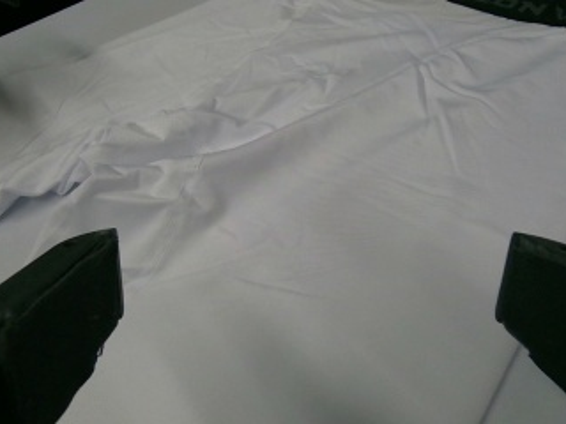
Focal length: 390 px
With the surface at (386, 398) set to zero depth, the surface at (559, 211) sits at 0.04 m.
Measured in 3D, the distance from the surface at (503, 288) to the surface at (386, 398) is 0.07 m.
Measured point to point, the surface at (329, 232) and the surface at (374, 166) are 0.05 m apart.
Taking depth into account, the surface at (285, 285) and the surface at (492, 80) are 0.18 m apart.
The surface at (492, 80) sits 0.24 m from the camera.
